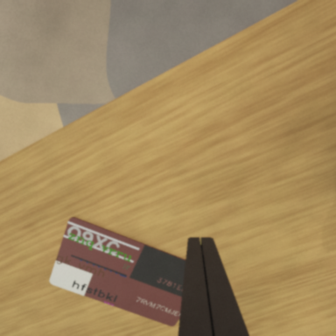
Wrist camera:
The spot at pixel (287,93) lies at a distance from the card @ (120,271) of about 134 mm.
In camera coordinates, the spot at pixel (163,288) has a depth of 159 mm.
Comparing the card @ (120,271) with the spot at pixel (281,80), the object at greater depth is the card @ (120,271).
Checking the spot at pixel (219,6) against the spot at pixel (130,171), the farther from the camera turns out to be the spot at pixel (130,171).
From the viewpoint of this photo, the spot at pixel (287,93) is 113 mm away.
